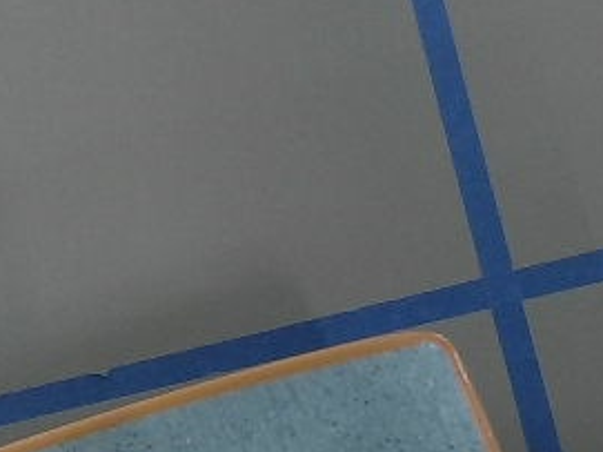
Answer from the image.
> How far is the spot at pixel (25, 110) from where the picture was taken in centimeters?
35.6 cm
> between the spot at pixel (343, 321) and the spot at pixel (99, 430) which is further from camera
the spot at pixel (343, 321)
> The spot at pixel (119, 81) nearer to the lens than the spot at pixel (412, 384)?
nope
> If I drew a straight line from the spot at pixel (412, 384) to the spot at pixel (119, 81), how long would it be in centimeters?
15.3 cm
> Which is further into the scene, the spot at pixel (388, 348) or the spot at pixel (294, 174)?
the spot at pixel (294, 174)
